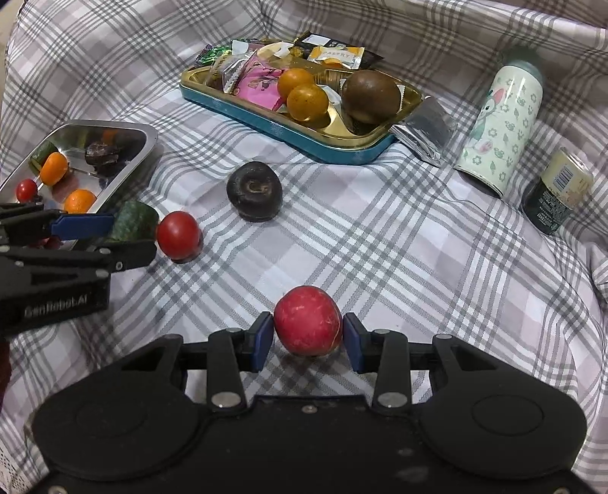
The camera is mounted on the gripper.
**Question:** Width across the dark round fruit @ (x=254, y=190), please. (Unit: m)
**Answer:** 0.042 metres wide.

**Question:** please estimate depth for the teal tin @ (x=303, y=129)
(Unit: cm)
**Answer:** That's 24.6 centimetres.

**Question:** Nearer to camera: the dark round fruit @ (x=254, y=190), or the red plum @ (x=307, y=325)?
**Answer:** The red plum is the nearer one.

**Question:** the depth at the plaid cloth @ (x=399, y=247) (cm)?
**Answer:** The depth is 21.6 centimetres.

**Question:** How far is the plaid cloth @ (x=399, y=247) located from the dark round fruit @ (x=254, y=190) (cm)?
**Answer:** Straight line: 12.0 centimetres.

